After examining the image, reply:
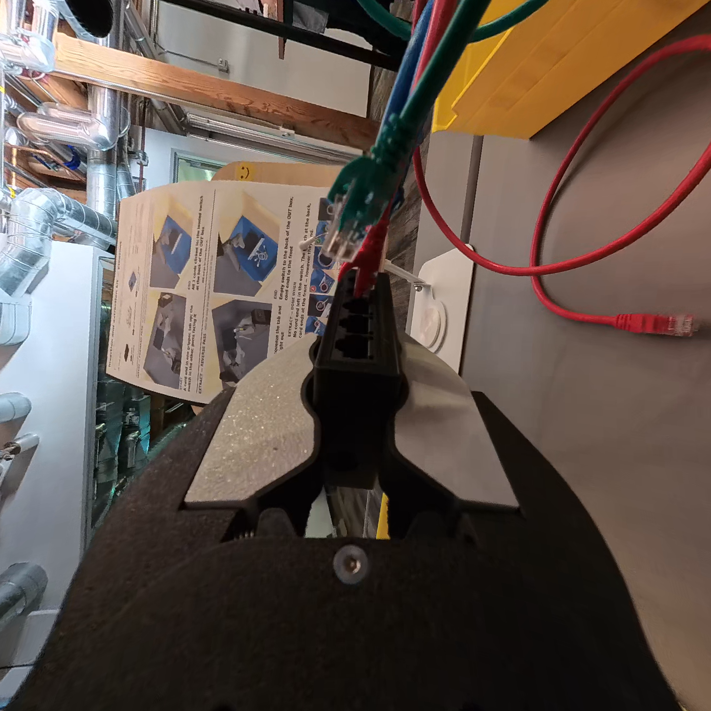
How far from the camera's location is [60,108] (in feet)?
7.957

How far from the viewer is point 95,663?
0.039 metres

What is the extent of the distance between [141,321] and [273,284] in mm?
221

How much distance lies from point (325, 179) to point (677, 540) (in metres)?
0.426

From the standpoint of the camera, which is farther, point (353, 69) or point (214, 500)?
point (353, 69)

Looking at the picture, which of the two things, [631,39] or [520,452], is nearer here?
[520,452]

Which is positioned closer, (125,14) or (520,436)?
(520,436)

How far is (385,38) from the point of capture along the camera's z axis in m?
2.036

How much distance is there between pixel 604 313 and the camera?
219 mm

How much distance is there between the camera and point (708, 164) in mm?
145

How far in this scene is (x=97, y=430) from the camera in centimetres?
287.6

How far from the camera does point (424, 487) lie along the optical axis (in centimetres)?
6.6

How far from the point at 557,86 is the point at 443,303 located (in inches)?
9.66

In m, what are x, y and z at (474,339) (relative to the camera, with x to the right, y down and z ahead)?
(0.147, -0.020, 0.367)

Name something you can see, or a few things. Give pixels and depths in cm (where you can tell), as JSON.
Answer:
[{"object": "black switch", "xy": [356, 346], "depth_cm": 9.4}, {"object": "green cord", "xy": [388, 154]}]

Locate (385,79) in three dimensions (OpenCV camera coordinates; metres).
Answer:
(0.380, -3.470, 3.754)

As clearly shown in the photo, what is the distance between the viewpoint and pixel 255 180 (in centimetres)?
36.8

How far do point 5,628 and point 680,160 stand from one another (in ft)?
13.453
